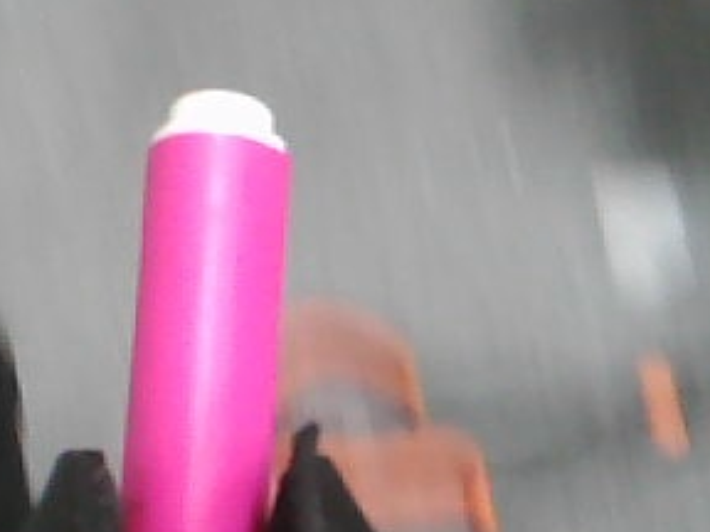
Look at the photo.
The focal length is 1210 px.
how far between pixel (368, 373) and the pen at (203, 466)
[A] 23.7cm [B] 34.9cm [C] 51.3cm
[A] 23.7cm
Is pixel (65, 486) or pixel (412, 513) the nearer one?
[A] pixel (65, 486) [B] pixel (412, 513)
[A] pixel (65, 486)
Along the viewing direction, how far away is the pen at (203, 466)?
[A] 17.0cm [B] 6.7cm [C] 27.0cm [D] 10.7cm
[D] 10.7cm
